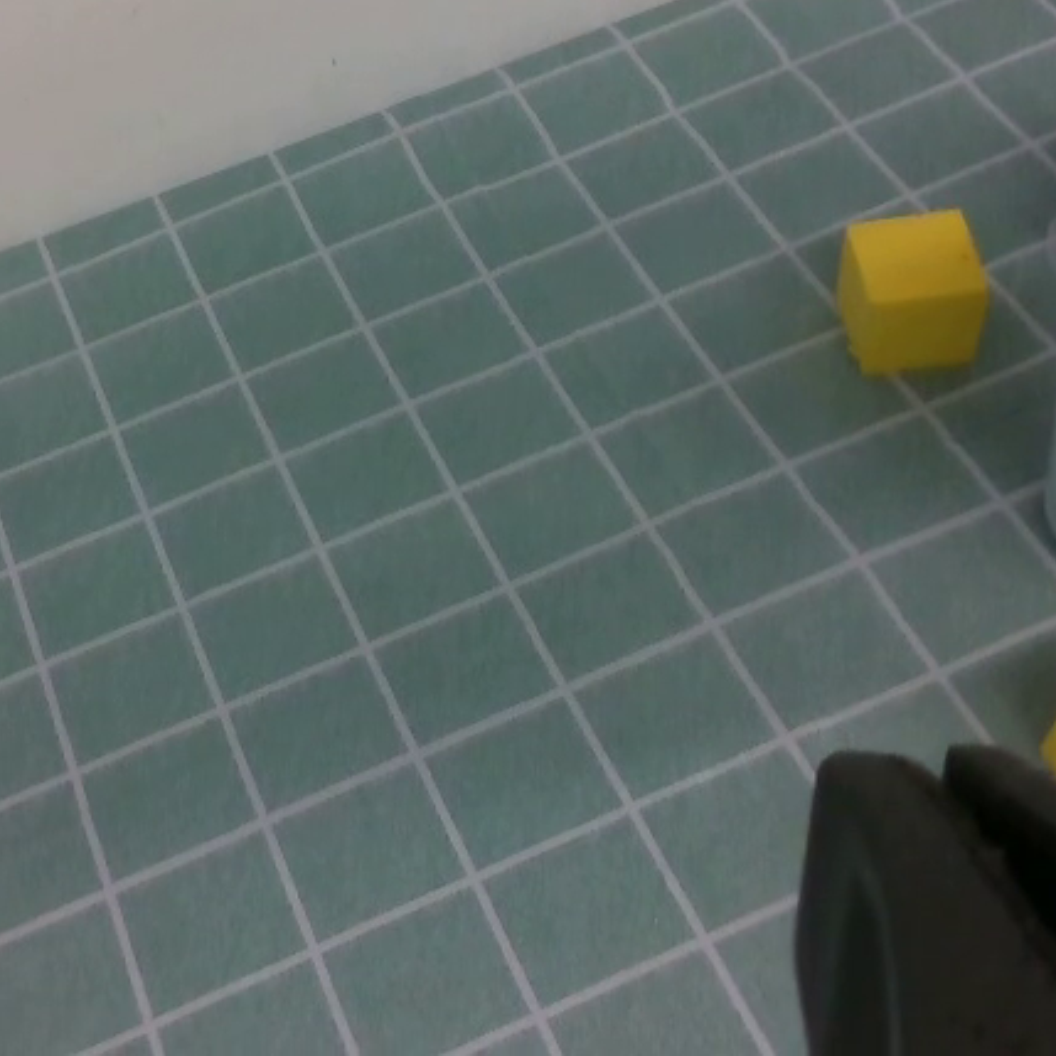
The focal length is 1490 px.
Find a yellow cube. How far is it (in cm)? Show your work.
Position in the image: (909, 286)
Edge pixels: (903, 217), (923, 368)
Size in the image = √((923 − 903)² + (368 − 217)²) = 152 px
Actual size ≈ 4.9 cm
Depth = focal length × actual size ÷ size in the image = 1490 × 4.9 ÷ 152 = 48.0 cm
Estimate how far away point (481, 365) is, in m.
0.526
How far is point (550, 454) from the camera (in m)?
0.497
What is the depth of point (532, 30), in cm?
61.4
